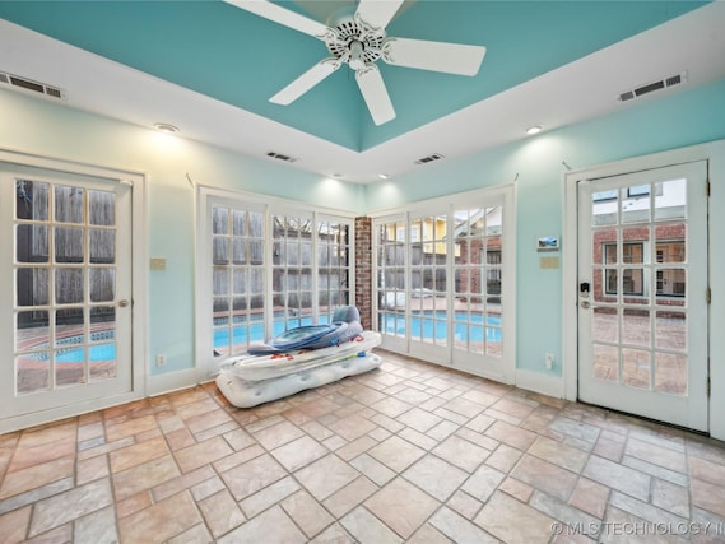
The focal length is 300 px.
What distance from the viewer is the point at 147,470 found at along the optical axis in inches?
78.7

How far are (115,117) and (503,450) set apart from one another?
4.35m

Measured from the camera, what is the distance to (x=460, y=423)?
245 cm

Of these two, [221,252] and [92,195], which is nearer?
[92,195]

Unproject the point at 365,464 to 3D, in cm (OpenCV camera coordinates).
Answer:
(2, 125, 197)

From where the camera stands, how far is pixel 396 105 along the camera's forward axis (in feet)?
10.4

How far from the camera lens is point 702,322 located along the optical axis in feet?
7.25

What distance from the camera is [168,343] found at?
3264mm

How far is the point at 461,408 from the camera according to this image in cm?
272

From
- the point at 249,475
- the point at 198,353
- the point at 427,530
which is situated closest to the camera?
the point at 427,530

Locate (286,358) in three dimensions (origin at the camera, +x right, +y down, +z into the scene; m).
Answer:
(-0.76, 0.87, 3.09)

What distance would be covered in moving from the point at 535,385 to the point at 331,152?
11.3 feet

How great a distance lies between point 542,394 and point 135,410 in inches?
153

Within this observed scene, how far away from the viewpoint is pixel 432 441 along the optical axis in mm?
2210

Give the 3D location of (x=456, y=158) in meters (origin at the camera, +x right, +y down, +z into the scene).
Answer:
(1.20, -1.43, 3.77)

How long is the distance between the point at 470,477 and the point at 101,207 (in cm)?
382

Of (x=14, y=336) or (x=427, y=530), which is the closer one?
(x=427, y=530)

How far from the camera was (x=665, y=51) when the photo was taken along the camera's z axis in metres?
1.87

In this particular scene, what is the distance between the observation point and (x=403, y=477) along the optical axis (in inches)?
72.6

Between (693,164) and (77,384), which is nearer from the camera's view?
(693,164)

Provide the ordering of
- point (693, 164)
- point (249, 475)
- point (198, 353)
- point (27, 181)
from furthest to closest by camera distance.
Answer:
point (198, 353), point (27, 181), point (693, 164), point (249, 475)

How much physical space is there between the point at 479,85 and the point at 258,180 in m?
2.71

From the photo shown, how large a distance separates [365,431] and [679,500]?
189 cm
